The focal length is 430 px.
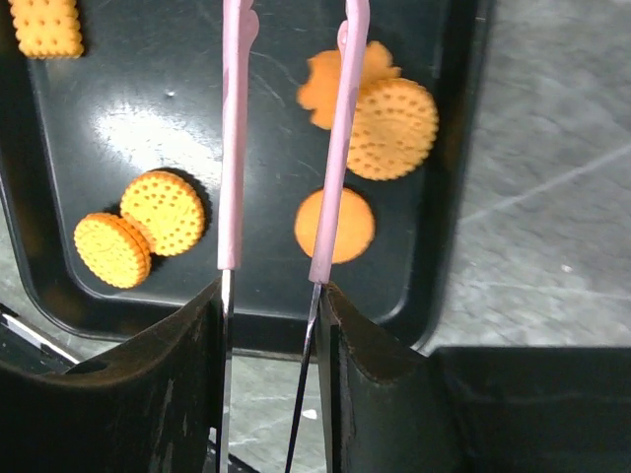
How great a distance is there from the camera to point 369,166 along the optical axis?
0.207 m

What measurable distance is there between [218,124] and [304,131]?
46 mm

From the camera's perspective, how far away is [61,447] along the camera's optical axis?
0.141 ft

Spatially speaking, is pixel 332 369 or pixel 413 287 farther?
pixel 413 287

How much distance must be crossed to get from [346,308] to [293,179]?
0.130 m

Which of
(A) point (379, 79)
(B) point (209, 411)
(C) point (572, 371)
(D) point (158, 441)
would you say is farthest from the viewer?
(A) point (379, 79)

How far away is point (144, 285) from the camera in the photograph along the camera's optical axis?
0.867 ft

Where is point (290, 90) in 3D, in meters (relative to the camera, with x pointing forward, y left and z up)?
(0.213, 0.013, 0.073)

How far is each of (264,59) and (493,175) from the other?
0.128 m

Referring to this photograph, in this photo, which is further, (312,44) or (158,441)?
(312,44)

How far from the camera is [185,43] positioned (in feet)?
0.684

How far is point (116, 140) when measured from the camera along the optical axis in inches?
9.06

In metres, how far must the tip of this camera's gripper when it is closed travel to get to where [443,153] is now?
0.111

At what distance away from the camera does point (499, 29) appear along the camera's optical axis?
0.196m

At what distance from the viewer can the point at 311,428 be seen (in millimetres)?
298

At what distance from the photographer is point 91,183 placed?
0.241 m

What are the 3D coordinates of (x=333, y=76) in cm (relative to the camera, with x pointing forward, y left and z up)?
(18.9, -0.8, 7.1)

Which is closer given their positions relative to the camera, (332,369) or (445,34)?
(332,369)

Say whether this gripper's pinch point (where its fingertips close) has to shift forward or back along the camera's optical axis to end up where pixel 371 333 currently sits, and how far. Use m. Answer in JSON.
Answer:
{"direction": "back", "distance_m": 0.055}

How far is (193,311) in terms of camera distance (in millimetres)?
106

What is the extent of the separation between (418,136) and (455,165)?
21mm

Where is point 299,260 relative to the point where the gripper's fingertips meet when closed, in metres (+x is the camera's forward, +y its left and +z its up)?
(0.099, -0.004, 0.004)

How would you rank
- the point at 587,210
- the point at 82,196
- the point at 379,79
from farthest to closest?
the point at 82,196 → the point at 587,210 → the point at 379,79

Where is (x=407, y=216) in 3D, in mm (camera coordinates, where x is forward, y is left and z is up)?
(232, -49, 11)

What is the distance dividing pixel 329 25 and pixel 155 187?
0.121 metres

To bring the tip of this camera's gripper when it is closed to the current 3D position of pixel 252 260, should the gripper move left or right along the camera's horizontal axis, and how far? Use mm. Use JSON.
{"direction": "left", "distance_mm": 23}

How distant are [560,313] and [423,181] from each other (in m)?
0.111
